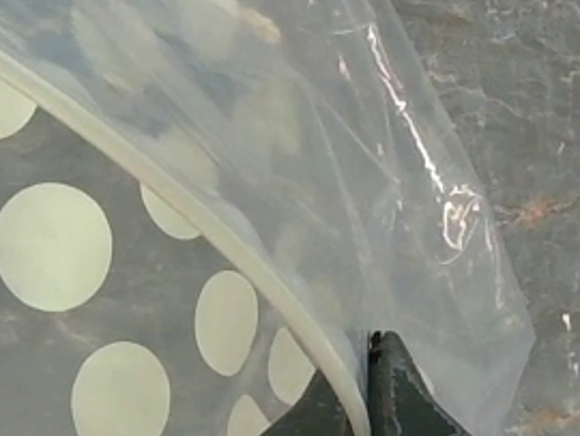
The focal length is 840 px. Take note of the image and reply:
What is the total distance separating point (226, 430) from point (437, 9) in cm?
20.6

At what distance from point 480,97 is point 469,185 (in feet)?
0.140

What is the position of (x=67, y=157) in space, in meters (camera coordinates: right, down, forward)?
(-0.076, -0.021, 0.300)

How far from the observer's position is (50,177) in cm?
29.7

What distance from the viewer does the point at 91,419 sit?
0.973 feet

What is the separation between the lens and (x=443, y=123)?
37.4 cm

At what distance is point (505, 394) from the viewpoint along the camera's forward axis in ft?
1.236

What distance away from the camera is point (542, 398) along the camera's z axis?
15.31 inches

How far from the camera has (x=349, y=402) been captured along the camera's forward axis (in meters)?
0.108

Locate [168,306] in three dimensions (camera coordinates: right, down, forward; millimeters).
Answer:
(-43, 32, 309)

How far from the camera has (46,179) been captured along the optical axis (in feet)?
0.972

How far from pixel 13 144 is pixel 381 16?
6.34 inches

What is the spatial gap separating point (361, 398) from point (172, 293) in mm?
206

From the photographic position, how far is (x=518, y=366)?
0.382m

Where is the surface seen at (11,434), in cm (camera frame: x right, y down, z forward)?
(-9.1, 7.2, 28.5)

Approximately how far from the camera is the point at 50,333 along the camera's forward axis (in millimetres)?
293
